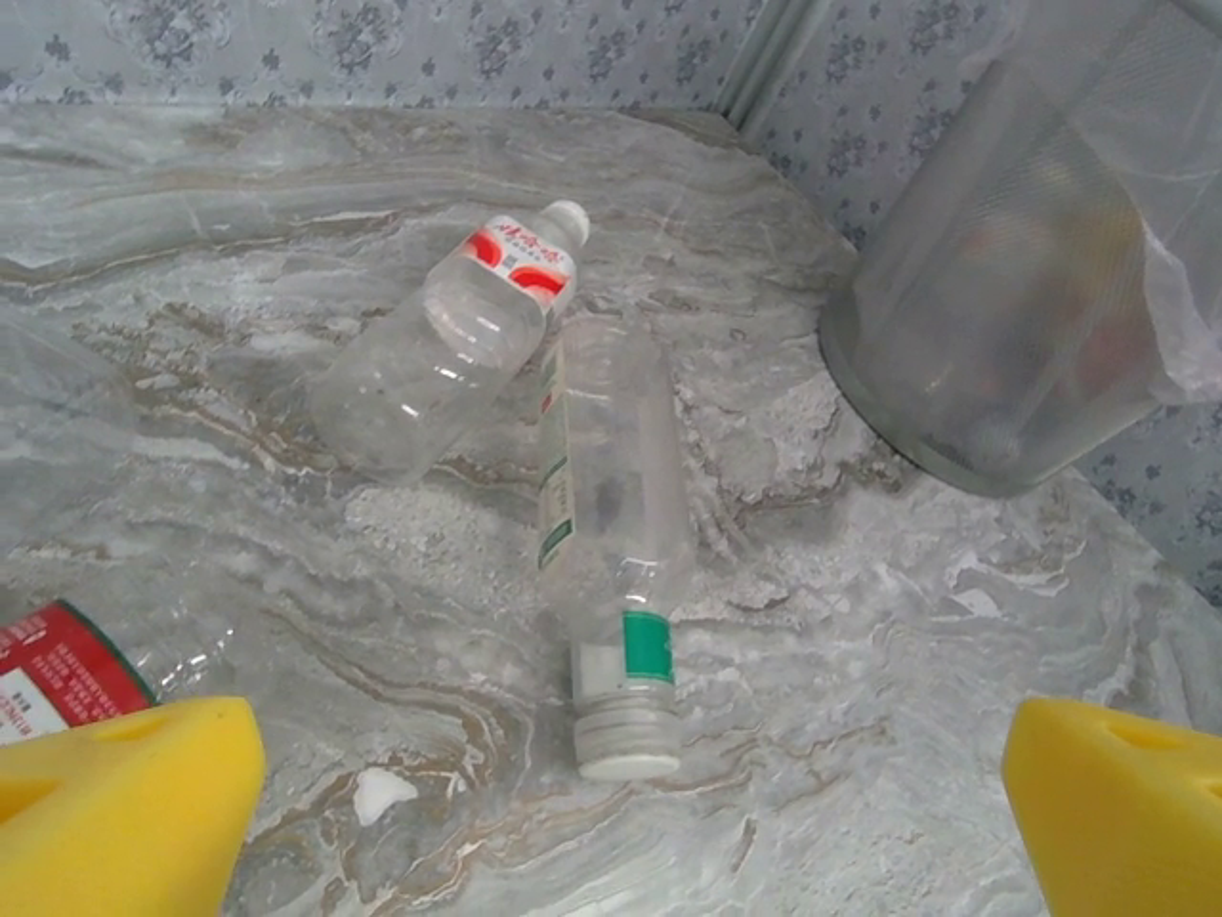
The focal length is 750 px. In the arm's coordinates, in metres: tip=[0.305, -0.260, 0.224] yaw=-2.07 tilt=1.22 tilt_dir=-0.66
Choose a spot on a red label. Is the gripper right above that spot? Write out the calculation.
Red label: pixel (58, 660)
Where the gripper would land: below the image
Error right in the image ≈ -0.107 m
Error up in the image ≈ 0.057 m
Image right, in the arm's axes = (cos(yaw), sin(yaw)) = (cos(-2.07), sin(-2.07)) = (-0.479, -0.878)
Image up, in the arm's axes = (-sin(yaw), cos(yaw)) = (0.878, -0.479)
Move = error right * image right + error up * image up = -0.107 * (-0.479, -0.878) + 0.057 * (0.878, -0.479) = (0.101, 0.067) m
New position = tip + move = (0.305, -0.260) + (0.101, 0.067) = (0.406, -0.193) m
Distance to move = sqrt(0.101^2 + 0.067^2) = 0.121 m
Lined up (within 0.02 m)? 0.121 >= 0.02, so no
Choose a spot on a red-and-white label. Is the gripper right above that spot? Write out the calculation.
Red-and-white label: pixel (501, 258)
Where the gripper would land: below the image
Error right in the image ≈ -0.014 m
Error up in the image ≈ 0.292 m
Image right, in the arm's axes = (cos(yaw), sin(yaw)) = (cos(-2.07), sin(-2.07)) = (-0.479, -0.878)
Image up, in the arm's axes = (-sin(yaw), cos(yaw)) = (0.878, -0.479)
Move = error right * image right + error up * image up = -0.014 * (-0.479, -0.878) + 0.292 * (0.878, -0.479) = (0.263, -0.128) m
New position = tip + move = (0.305, -0.260) + (0.263, -0.128) = (0.568, -0.388) m
Distance to move = sqrt(0.263^2 + (-0.128)^2) = 0.292 m
Lined up (within 0.02 m)? 0.292 >= 0.02, so no
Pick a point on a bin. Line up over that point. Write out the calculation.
Bin: pixel (1012, 287)
Where the gripper would land: below the image
Error right in the image ≈ 0.274 m
Error up in the image ≈ 0.335 m
Image right, in the arm's axes = (cos(yaw), sin(yaw)) = (cos(-2.07), sin(-2.07)) = (-0.479, -0.878)
Image up, in the arm's axes = (-sin(yaw), cos(yaw)) = (0.878, -0.479)
Move = error right * image right + error up * image up = 0.274 * (-0.479, -0.878) + 0.335 * (0.878, -0.479) = (0.163, -0.401) m
New position = tip + move = (0.305, -0.260) + (0.163, -0.401) = (0.468, -0.661) m
Distance to move = sqrt(0.163^2 + (-0.401)^2) = 0.433 m
Lined up before the move (within 0.02 m)? 0.433 >= 0.02, so no
